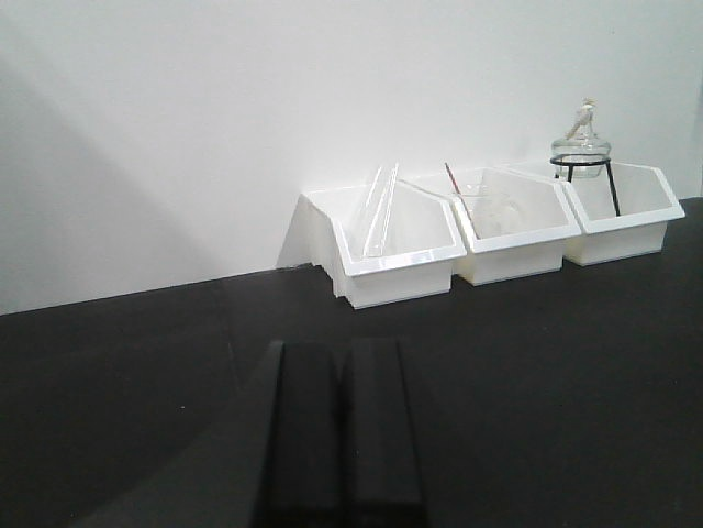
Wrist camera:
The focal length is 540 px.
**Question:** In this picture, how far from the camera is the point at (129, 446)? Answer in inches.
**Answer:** I'd estimate 17.0 in.

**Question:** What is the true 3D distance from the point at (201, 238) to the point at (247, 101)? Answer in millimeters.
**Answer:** 205 mm or so.

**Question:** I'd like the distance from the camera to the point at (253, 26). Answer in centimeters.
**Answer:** Approximately 73.2 cm.

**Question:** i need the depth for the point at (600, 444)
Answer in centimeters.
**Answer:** Looks like 38.7 cm.

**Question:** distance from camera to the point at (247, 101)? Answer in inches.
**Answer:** Looks like 29.7 in.

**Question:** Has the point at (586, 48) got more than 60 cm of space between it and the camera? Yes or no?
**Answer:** Yes.

